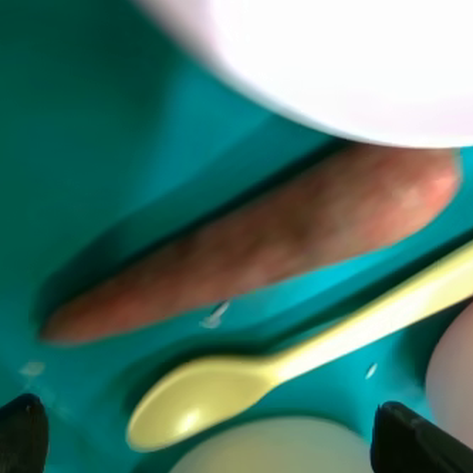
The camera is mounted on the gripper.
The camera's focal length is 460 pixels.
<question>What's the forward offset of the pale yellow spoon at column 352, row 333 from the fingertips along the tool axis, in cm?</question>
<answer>5.5 centimeters</answer>
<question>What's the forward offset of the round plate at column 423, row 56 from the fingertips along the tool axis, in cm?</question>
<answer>4.4 centimeters</answer>
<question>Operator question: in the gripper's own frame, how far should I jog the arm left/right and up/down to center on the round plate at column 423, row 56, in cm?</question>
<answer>Right 4.9 centimeters and up 6.7 centimeters</answer>
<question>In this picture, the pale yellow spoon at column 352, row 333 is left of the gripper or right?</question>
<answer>Right</answer>
